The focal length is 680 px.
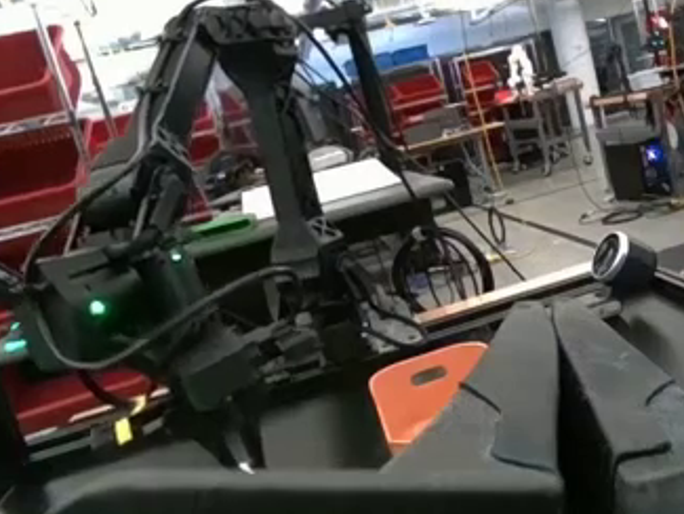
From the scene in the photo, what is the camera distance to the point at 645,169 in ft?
14.281

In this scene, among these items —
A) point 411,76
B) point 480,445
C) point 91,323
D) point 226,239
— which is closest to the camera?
point 480,445

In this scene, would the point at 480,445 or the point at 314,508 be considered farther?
the point at 480,445

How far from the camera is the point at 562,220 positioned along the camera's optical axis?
427.2 cm

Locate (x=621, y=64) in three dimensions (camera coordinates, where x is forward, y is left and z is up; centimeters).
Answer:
(437.6, -192.1, 132.6)

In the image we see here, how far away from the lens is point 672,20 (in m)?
4.024

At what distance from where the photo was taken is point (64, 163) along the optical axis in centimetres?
245.0

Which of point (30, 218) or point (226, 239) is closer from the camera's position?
point (226, 239)

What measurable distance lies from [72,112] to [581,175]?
3.814 meters

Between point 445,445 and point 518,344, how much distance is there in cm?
2.7

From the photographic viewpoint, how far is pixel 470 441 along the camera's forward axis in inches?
2.50

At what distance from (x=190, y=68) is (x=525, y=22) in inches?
192.17

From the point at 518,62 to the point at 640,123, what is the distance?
3.389 feet

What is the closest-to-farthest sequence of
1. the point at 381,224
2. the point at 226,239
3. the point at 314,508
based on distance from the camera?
the point at 314,508, the point at 226,239, the point at 381,224

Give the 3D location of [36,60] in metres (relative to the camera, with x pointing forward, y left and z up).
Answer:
(2.364, 0.962, 0.639)

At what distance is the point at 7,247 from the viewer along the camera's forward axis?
2336 millimetres

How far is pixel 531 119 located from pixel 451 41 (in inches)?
33.17

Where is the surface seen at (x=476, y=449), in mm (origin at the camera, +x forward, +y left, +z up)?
(62, -12, -18)

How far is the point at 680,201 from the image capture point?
159.36 inches

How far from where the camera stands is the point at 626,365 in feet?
0.254

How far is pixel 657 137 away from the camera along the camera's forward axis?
167.42 inches

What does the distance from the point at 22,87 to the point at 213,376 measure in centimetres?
209.5

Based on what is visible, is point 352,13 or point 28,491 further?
point 352,13
